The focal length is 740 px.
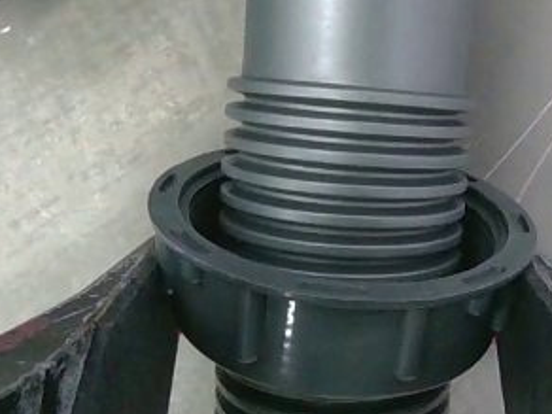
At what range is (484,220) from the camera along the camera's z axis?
0.448ft

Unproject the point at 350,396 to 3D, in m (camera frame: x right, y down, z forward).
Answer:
(0.012, 0.029, 0.114)

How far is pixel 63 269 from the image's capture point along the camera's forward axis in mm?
177

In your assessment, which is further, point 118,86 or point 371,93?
point 118,86

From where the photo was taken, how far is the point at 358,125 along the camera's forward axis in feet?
0.378

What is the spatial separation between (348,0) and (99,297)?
58 mm

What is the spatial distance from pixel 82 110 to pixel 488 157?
0.306 ft

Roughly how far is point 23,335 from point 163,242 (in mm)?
29

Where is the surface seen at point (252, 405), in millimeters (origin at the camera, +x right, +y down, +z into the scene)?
(-4, 33, 128)

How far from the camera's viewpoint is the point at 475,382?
179mm

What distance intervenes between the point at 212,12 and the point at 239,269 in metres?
0.075

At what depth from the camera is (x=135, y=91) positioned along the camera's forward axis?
169 millimetres

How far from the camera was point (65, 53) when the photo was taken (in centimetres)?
16.8

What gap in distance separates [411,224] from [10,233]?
98mm

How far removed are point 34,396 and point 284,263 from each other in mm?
50

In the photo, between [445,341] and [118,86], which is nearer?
[445,341]

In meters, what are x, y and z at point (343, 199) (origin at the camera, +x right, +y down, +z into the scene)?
(0.011, -0.001, 0.119)

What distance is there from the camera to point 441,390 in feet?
0.434

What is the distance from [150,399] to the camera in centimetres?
12.3

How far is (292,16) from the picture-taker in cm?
11.8

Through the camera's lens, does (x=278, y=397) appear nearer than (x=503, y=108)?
Yes
